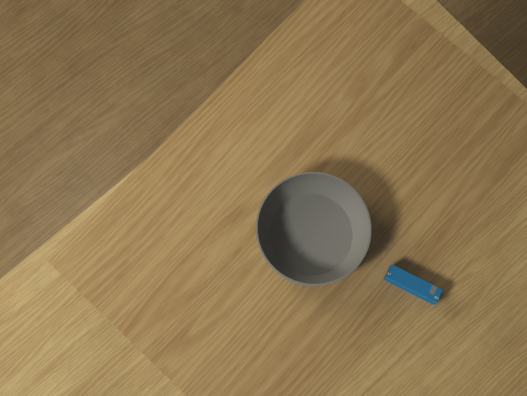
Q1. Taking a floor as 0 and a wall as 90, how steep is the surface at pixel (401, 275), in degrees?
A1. 0

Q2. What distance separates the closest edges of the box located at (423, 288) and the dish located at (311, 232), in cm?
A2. 3.7

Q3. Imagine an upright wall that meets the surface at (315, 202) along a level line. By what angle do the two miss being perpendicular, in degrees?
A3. 0

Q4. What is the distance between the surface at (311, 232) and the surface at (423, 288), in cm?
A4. 15.0

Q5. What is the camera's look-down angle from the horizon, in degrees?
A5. 76

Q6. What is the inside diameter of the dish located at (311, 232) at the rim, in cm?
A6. 13.2

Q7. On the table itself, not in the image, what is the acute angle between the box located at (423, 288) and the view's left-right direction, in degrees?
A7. 27

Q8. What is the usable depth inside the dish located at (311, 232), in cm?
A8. 3.9

